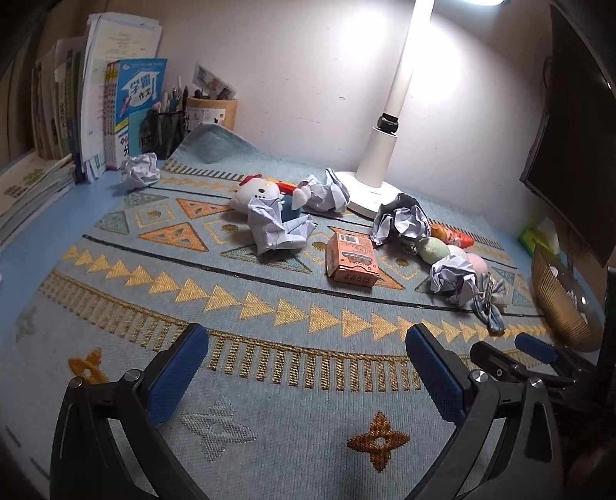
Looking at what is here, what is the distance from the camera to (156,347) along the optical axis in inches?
5.04

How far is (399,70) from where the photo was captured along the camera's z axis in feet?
0.856

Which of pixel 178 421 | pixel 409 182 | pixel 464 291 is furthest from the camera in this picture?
pixel 409 182

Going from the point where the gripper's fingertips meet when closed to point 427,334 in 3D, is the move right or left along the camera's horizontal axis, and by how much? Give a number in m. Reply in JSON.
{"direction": "right", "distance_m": 0.054}

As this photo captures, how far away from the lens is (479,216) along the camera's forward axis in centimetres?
46.3

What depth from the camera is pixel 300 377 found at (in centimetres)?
13.9

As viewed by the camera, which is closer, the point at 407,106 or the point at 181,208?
the point at 181,208

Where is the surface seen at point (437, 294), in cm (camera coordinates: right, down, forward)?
(14.6, 4.1, 23.1)

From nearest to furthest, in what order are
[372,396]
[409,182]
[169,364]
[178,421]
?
[169,364] → [178,421] → [372,396] → [409,182]

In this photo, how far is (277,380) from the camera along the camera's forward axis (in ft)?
0.442

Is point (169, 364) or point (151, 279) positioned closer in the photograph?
point (169, 364)

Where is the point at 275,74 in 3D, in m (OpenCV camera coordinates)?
(-0.054, -0.331, 0.333)

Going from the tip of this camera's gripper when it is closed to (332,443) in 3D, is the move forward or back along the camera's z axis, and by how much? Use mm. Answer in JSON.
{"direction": "back", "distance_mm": 23}

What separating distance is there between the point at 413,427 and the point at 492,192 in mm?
560

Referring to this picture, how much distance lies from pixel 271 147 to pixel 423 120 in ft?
1.002

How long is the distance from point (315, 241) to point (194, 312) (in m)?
0.147

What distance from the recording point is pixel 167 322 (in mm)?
145

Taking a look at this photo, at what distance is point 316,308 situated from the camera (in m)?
0.187

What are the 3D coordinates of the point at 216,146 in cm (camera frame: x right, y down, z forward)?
(-15.0, -18.8, 35.1)

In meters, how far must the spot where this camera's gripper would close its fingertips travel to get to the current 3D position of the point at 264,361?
0.045

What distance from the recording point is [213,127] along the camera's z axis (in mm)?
322

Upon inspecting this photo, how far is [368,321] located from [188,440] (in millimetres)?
159

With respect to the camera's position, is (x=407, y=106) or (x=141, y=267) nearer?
(x=141, y=267)

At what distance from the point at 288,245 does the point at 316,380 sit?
119 mm

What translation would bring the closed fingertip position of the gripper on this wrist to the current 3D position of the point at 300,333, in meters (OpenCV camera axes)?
(-0.003, 0.021, 0.036)

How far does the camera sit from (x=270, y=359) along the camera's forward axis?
0.145 meters

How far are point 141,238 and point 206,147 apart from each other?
21.9 cm
